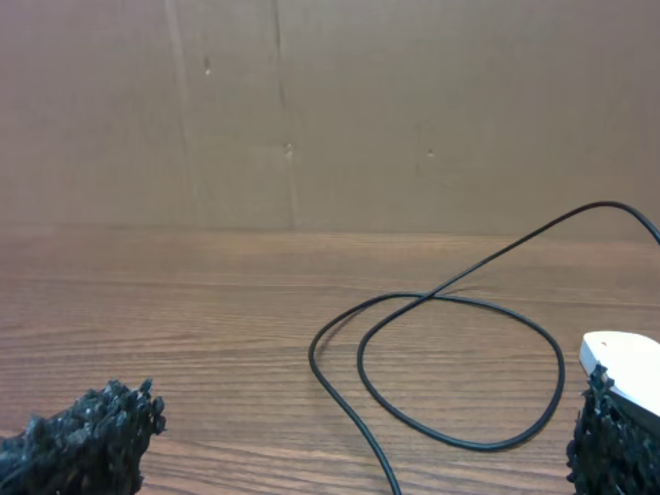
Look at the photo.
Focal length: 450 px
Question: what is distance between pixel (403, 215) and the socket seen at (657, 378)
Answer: 396mm.

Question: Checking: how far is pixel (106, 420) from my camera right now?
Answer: 83mm.

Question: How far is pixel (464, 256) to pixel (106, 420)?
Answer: 525mm.

